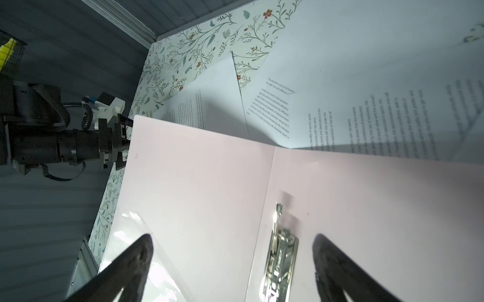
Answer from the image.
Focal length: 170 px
Question: After a horizontal flip of this photo, the metal clip at column 283, row 246 would be on which side of the gripper: left or right?
Answer: left

Question: An arrow drawn on the photo from the printed page at column 205, row 106 to the metal clip at column 283, row 246 points which way horizontally, left or right?
Answer: right

Question: If the rule is 'grab the metal clip at column 283, row 246 unless it is farther from the camera than the printed page at column 205, row 106', should the metal clip at column 283, row 246 be grabbed?
Answer: yes

Question: Would a student be correct in claiming the camera is closer to the metal clip at column 283, row 246 than to the printed page at column 205, row 106?
Answer: yes

